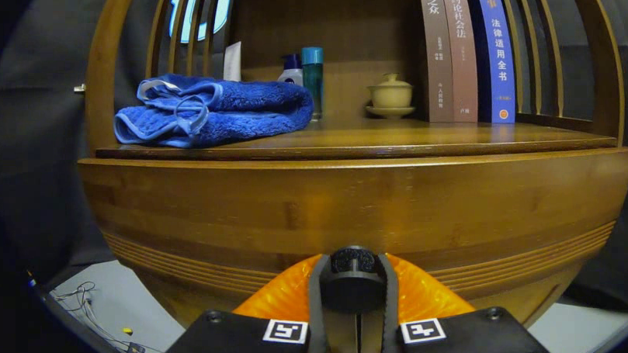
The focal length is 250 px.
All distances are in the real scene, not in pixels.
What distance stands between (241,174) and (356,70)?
401 mm

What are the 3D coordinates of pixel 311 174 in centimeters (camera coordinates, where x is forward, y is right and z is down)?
(13.1, -0.1, -0.1)

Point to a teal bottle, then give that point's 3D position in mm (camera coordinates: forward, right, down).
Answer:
(312, 79), at (383, -7, -178)

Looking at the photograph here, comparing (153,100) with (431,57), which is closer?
(153,100)

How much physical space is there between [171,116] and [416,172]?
19.0 centimetres

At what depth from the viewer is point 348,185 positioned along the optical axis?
12.9 cm

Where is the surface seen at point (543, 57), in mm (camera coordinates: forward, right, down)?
(200, 308, -182)

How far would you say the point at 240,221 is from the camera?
0.477ft

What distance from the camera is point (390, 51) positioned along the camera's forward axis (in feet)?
1.371

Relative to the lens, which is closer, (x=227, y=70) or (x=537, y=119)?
(x=537, y=119)

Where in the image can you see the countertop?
(398, 140)

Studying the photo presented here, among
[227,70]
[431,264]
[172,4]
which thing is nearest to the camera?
[431,264]

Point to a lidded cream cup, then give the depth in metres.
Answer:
[390, 95], 0.360 metres

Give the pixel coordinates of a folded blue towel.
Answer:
[211,110]

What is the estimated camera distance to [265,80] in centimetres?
47.5

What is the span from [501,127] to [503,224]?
15.5 cm

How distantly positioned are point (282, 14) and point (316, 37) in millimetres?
103

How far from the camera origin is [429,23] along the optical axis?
0.259 meters

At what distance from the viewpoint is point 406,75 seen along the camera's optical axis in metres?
0.429

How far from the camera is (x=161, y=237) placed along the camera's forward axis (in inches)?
6.38

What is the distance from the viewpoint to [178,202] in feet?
0.490
